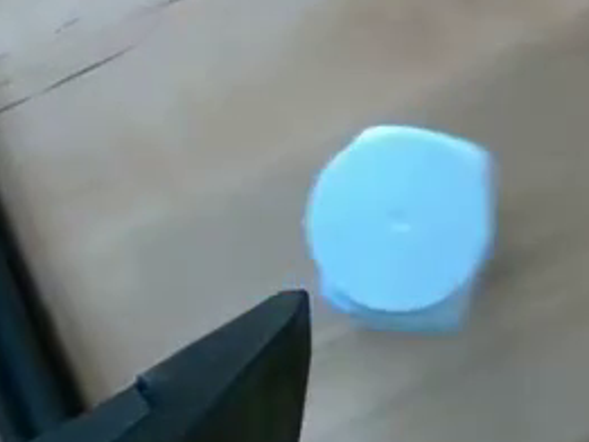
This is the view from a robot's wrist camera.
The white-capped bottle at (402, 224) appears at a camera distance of 156 mm.
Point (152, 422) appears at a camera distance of 70 mm.
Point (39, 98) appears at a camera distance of 272 mm.
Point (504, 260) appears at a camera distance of 230 mm.
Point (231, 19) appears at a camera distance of 257 mm.
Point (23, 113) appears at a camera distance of 273 mm.
